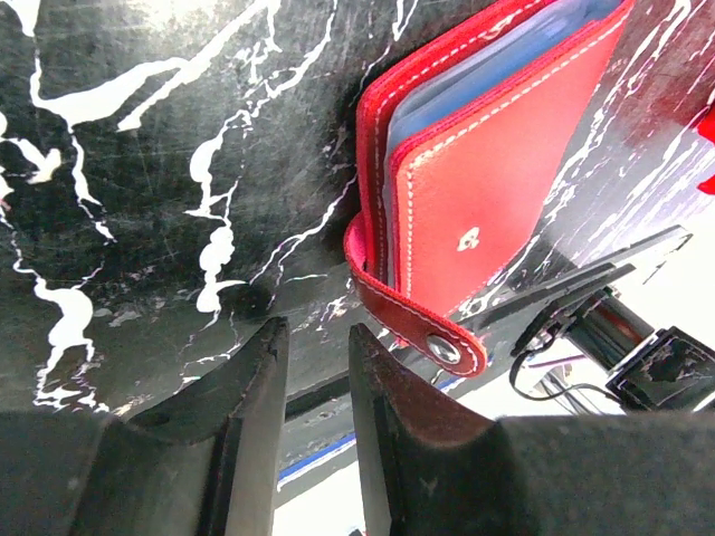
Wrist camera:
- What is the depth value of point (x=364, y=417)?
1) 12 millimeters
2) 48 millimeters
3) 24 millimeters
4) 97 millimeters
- 4) 97 millimeters
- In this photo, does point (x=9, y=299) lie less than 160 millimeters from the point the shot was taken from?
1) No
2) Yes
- 2) Yes
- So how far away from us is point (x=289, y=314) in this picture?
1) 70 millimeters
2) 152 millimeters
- 2) 152 millimeters
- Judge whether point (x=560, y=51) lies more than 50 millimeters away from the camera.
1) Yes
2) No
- 1) Yes
